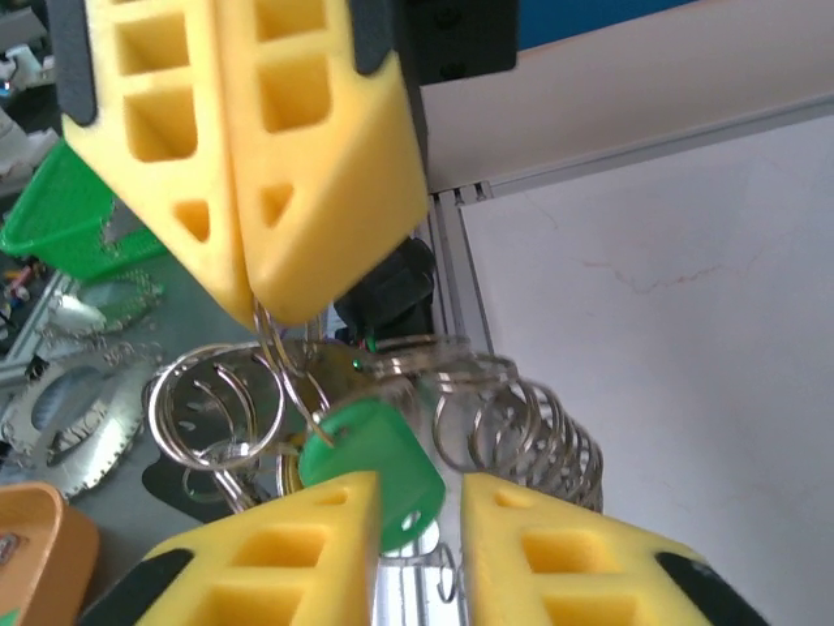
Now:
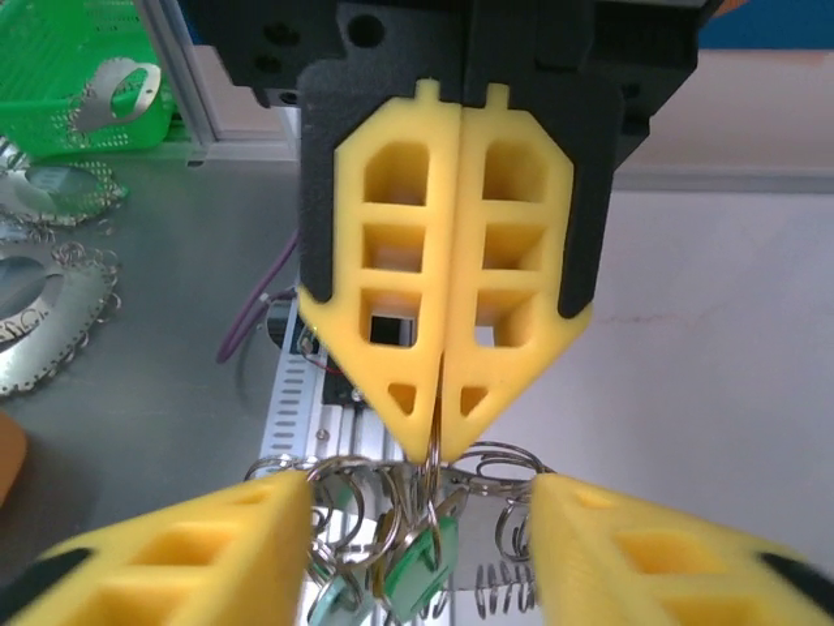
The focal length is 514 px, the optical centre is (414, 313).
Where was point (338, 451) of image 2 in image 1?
hidden
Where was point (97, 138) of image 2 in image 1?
[131, 248]
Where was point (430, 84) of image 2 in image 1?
out of view
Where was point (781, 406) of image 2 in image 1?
out of view
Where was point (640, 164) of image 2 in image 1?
[647, 138]
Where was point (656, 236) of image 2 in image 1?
[679, 196]
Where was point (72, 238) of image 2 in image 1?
[120, 339]
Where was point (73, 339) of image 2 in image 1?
[131, 429]
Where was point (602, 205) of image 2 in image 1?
moved
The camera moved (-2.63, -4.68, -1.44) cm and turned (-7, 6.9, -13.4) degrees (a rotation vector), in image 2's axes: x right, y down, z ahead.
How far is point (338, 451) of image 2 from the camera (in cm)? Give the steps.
Match in image 1: hidden, so can't triangulate
Depth by eye ≈ 45.5 cm
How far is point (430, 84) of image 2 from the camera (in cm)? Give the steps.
Match in image 1: out of view, so can't triangulate
Depth by eye ≈ 8.1 cm
